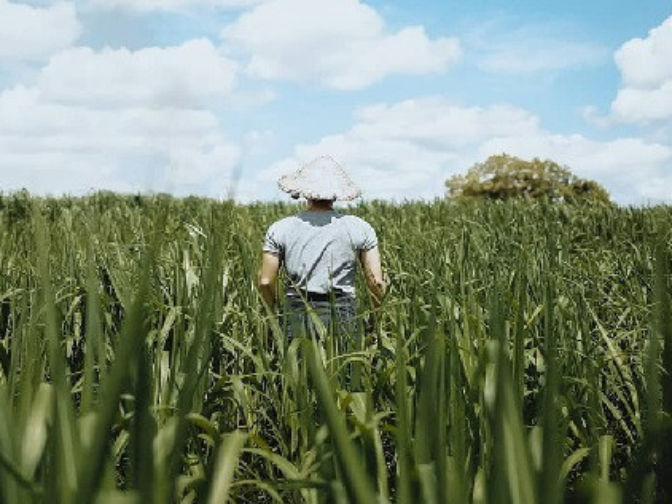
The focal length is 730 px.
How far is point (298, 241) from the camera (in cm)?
339.7
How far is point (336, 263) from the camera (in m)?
3.409
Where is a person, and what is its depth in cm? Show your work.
Pixel: (320, 252)
Edges: (316, 335), (322, 157)
Size in the image = √((322 - 316)² + (335 - 157)²) = 178 px
Real size ≈ 84.0 cm
Depth = focal length · real size / size in the image = 730 · 84.0 / 178 = 344.5 cm
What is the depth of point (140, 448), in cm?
120.8
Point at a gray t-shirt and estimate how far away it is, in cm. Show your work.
Pixel: (320, 249)
Edges: (263, 249), (378, 244)
Size in the image = √((378 - 263)² + (249 - 244)²) = 115 px
Real size ≈ 53.7 cm
Depth = focal length · real size / size in the image = 730 · 53.7 / 115 = 340.9 cm
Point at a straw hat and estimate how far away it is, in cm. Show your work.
Pixel: (320, 182)
Edges: (279, 179), (359, 189)
Size in the image = √((359 - 279)² + (189 - 179)²) = 81 px
Real size ≈ 38.2 cm
Depth = focal length · real size / size in the image = 730 · 38.2 / 81 = 344.3 cm
